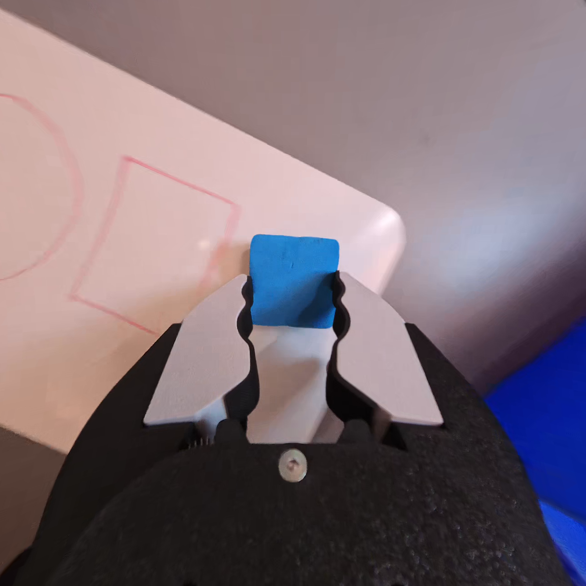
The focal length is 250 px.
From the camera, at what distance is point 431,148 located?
159mm

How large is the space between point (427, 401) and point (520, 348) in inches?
5.97

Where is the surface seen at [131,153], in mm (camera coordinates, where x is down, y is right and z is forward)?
(-86, -99, 152)

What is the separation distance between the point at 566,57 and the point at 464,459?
0.258 meters

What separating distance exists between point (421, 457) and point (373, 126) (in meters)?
0.177

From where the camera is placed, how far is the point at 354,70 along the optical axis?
0.155 m

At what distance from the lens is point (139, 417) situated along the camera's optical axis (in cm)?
6.2

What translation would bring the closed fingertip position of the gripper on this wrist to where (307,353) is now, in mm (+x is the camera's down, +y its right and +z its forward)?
(47, 10, 14)

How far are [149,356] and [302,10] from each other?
0.710 feet

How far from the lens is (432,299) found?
0.529ft

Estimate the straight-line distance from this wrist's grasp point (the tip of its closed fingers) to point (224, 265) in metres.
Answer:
0.045

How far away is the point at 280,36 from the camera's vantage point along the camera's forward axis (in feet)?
0.503

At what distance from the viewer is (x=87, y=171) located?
151mm

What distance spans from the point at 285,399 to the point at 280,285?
0.253 ft

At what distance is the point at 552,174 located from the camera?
161mm

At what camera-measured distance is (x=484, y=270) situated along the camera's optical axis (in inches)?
6.36

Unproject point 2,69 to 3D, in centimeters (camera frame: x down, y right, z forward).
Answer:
(-13.4, -17.4, 14.7)

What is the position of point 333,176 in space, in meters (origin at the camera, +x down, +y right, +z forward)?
(-0.074, 0.026, 0.157)

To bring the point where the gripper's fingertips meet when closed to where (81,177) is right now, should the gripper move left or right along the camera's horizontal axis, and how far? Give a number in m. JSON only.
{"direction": "left", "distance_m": 0.130}

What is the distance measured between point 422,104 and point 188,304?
19.6 cm

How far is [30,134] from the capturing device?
14.9 cm

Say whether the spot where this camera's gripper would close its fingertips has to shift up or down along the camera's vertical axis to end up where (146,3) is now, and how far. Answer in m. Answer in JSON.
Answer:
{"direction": "up", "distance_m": 0.168}
